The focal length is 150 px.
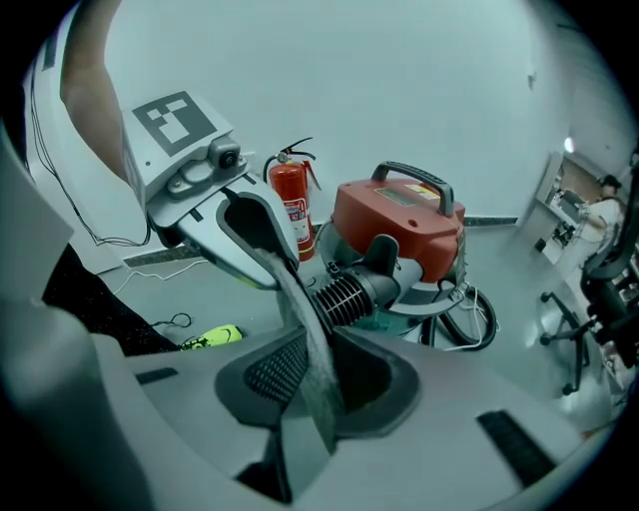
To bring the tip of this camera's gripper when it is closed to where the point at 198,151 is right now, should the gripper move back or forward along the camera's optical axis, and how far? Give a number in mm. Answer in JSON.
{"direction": "back", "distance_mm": 23}

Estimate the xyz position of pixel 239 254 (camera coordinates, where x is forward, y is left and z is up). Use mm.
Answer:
(112, 64, -1)

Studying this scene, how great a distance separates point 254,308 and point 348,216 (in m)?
0.512

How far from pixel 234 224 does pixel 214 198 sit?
0.054 m

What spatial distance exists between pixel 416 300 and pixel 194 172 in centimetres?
29.0

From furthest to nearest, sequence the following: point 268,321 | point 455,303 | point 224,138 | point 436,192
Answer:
1. point 268,321
2. point 436,192
3. point 455,303
4. point 224,138

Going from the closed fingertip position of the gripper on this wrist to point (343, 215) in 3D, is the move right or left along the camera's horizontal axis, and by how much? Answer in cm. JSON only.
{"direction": "right", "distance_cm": 4.3}

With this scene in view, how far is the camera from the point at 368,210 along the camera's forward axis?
0.553ft

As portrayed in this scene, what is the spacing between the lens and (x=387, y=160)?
54.4cm

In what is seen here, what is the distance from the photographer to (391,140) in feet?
1.594

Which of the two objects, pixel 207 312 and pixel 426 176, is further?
pixel 207 312

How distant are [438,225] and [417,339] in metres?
0.468

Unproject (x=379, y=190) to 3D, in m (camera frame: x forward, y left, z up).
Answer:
(0.213, -0.095, 0.098)

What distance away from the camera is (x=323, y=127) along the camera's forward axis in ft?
1.456

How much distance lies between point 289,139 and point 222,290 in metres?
0.670

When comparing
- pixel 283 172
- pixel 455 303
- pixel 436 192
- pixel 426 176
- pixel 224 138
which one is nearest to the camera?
pixel 224 138

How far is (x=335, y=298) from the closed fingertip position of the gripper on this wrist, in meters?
0.047

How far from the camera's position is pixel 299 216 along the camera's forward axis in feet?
1.767

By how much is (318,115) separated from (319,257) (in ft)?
1.914

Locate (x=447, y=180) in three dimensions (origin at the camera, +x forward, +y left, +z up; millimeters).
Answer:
(615, -697, 395)

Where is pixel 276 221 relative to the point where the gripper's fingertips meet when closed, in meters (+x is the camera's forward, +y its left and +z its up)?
(0.041, 0.036, 0.086)

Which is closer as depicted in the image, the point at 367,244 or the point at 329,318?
the point at 329,318

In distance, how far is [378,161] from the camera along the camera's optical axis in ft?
1.794

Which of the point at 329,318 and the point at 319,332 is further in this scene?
the point at 329,318

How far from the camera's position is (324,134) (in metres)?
0.461

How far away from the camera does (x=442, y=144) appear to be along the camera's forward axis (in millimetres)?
485

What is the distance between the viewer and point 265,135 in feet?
1.430
